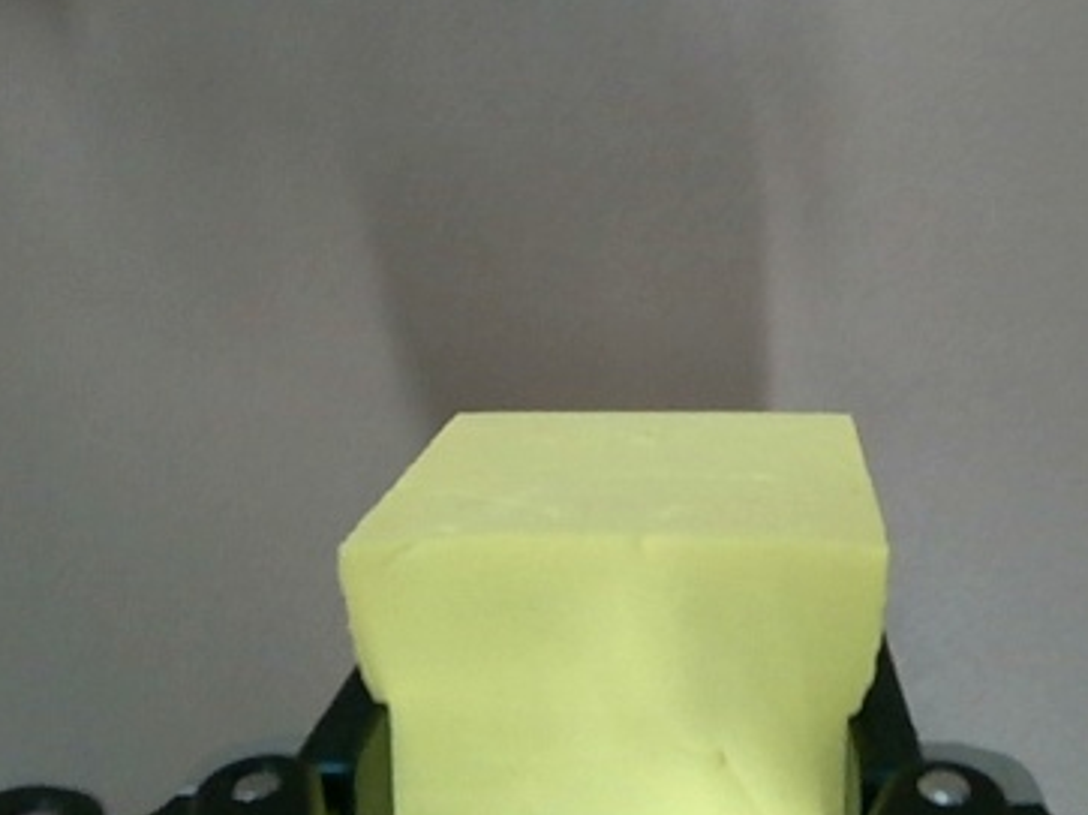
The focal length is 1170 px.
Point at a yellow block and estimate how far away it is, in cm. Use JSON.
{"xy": [617, 615], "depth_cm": 13.1}
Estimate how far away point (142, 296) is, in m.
0.23
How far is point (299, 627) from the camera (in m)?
0.24
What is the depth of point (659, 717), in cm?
13.3
